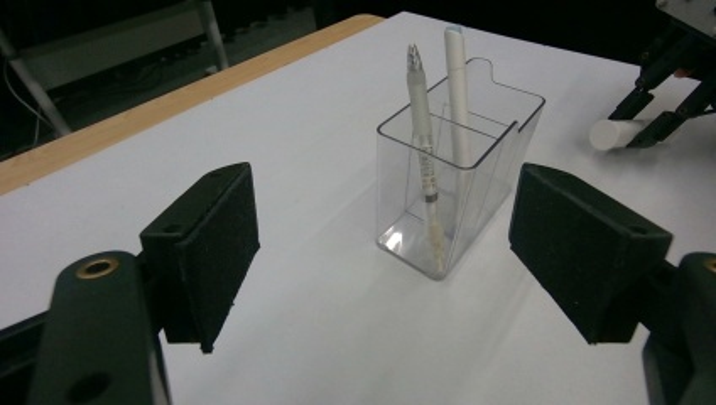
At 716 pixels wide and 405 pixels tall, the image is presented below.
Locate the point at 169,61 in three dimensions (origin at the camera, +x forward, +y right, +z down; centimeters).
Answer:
(210.3, -108.8, -81.6)

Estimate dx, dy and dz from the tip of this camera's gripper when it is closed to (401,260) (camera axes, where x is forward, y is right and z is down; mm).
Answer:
(158, 22, 41)

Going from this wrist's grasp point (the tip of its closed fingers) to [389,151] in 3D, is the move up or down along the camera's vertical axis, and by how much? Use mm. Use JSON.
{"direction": "up", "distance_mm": 32}

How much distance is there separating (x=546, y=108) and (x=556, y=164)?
10.5 centimetres

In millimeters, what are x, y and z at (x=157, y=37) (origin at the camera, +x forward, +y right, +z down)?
(1594, -877, -723)

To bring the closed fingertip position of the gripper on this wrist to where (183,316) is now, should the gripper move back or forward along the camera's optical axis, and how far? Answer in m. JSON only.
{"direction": "back", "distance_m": 0.037}

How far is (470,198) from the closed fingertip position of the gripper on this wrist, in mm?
107

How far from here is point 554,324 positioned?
23.1 centimetres

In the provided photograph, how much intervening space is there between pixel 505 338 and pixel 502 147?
117 mm

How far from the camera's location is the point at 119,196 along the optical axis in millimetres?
329

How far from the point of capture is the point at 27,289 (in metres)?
0.262

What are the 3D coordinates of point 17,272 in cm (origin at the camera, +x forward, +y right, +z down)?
(27.3, -25.5, 5.2)

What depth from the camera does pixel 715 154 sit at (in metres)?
0.345

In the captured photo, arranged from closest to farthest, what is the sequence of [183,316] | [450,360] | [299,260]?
[183,316] → [450,360] → [299,260]

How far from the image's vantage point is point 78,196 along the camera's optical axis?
0.331 m

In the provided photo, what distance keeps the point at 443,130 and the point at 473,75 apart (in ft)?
0.266

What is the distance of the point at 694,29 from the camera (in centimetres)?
28.7

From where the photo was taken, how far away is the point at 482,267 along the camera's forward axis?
0.867ft

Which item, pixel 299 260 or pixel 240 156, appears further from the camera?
pixel 240 156

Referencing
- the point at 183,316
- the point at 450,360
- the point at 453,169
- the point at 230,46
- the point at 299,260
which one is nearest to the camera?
the point at 183,316

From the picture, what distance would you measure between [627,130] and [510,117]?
0.129 m

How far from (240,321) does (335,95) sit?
0.300m

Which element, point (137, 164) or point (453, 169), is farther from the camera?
point (137, 164)

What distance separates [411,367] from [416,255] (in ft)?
0.237

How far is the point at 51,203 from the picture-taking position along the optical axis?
0.326 m

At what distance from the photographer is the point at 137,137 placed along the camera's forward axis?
396 mm

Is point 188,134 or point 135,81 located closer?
point 188,134
